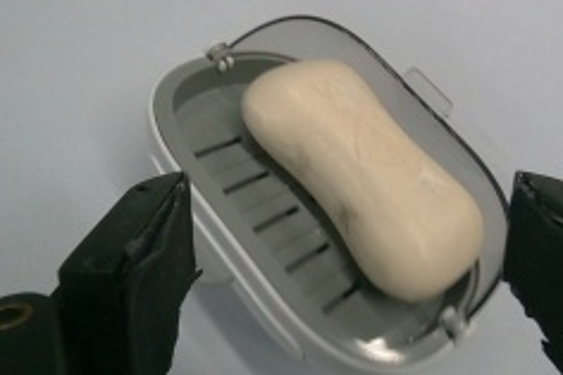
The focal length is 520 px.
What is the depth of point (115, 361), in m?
0.07
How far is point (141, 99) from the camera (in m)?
0.23
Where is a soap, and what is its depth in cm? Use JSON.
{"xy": [401, 208], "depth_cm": 16.1}
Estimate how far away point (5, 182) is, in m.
0.21
